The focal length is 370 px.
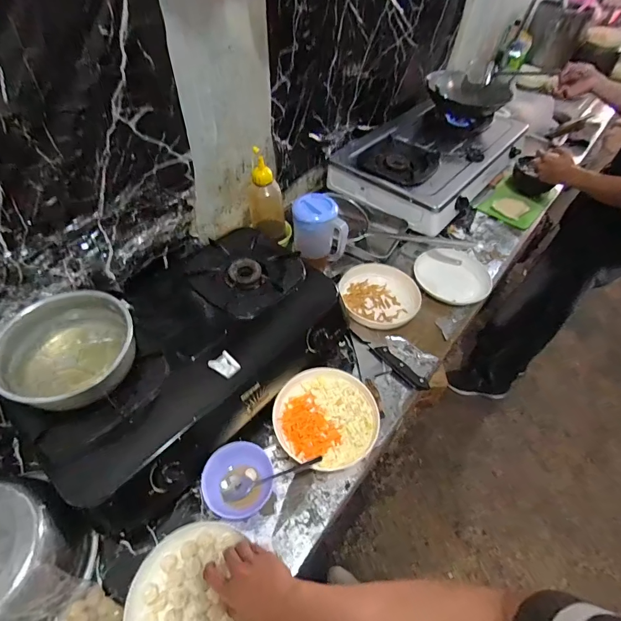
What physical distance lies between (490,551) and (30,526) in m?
1.45

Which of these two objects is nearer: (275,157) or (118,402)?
(118,402)

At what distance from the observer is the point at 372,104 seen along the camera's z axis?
1.23 m

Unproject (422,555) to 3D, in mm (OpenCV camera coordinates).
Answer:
(398, 874, 1325)

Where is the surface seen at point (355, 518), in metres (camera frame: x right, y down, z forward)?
(0.164, 0.758, 1.350)

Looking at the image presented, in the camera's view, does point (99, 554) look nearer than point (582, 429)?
Yes

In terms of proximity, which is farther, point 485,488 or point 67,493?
point 485,488

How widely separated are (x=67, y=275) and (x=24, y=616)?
494mm

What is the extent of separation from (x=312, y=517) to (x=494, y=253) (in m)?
0.87

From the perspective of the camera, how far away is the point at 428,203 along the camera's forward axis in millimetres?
1006

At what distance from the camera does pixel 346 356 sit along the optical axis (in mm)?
810

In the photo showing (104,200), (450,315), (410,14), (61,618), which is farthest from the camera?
(410,14)

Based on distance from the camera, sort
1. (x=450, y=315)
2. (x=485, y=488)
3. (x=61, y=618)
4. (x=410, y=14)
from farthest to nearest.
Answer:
(x=485, y=488) > (x=410, y=14) > (x=450, y=315) > (x=61, y=618)

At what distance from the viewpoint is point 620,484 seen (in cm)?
148.9

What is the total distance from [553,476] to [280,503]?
1420 mm

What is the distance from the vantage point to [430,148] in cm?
120.0

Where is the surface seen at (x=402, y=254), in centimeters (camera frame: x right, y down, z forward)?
(25.4, -15.5, 103.1)

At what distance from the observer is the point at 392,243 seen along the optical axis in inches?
40.95

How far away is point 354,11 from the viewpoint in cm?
95.7

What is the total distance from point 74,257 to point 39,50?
1.009ft

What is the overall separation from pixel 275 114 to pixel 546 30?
1961 millimetres

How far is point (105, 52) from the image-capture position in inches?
21.80

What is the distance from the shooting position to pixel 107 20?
53.5 cm
